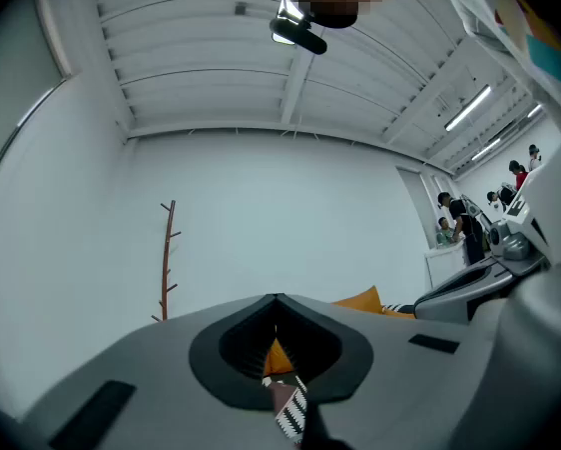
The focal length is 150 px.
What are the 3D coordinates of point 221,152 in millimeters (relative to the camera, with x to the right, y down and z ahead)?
(-648, -794, 1479)

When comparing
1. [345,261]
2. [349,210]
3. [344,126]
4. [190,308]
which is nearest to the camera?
[190,308]

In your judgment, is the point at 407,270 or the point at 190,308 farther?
the point at 407,270

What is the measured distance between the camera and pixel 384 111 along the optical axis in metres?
1.712

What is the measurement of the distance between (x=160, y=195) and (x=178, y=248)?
21.91 inches

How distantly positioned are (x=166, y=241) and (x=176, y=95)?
5.114 feet

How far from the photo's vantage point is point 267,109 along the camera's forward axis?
157.2 cm

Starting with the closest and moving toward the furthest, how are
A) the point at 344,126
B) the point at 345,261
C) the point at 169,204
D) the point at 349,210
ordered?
the point at 169,204
the point at 345,261
the point at 349,210
the point at 344,126

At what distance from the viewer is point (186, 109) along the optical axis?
4.213 ft

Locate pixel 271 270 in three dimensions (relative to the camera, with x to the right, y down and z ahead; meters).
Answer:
(-0.074, 0.362, 1.170)

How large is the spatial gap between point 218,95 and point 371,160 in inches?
93.43

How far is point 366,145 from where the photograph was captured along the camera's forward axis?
2.286 meters

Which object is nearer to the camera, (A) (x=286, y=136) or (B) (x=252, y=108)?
(B) (x=252, y=108)

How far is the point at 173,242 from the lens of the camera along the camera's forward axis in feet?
3.450

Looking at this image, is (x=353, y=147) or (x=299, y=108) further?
(x=353, y=147)

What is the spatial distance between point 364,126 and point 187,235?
2855 millimetres

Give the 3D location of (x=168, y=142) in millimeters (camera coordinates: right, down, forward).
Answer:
(-1316, -964, 1371)

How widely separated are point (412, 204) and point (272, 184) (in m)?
2.342

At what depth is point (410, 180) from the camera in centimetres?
250.9

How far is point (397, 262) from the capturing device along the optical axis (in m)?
1.527

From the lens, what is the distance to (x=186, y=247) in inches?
42.00

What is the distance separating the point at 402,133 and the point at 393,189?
4.185 ft

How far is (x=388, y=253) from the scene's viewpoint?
1536mm
